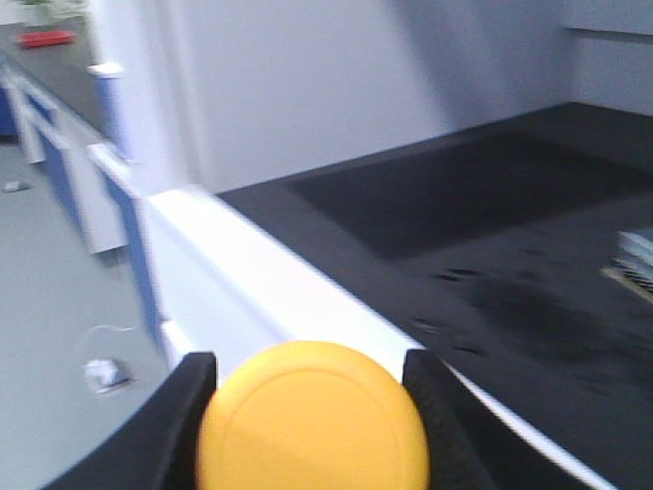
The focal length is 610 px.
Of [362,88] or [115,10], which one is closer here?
[115,10]

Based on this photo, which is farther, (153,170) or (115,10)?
(153,170)

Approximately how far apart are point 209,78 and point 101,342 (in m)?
1.522

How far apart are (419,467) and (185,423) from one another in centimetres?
3.6

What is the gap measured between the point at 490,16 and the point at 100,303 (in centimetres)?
179.0

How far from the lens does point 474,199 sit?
675mm

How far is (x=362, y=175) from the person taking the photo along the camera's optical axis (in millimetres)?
794

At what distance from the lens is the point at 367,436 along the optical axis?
9.7 cm

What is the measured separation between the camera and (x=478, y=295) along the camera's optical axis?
49.8cm

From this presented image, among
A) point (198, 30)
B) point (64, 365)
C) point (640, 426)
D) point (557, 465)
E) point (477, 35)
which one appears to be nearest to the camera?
point (557, 465)

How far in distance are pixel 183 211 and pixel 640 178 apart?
51.8cm

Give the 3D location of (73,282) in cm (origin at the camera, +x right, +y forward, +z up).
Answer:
(-100.8, 241.8, -14.8)

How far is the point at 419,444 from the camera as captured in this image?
0.318 ft

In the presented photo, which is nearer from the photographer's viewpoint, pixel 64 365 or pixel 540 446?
pixel 540 446

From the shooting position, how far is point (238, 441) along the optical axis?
95 mm

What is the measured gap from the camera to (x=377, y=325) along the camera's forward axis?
1.561 feet

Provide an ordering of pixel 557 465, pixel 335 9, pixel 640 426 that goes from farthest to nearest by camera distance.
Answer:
pixel 335 9 > pixel 640 426 > pixel 557 465

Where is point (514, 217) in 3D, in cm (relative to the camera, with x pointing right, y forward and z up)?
(18.9, 62.3, 2.7)

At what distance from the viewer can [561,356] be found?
42.6 centimetres

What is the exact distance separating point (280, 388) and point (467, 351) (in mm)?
353

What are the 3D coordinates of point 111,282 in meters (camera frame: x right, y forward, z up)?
(-0.849, 2.400, -0.147)

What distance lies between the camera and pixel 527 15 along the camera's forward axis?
1020mm

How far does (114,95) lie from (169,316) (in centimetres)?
33.8
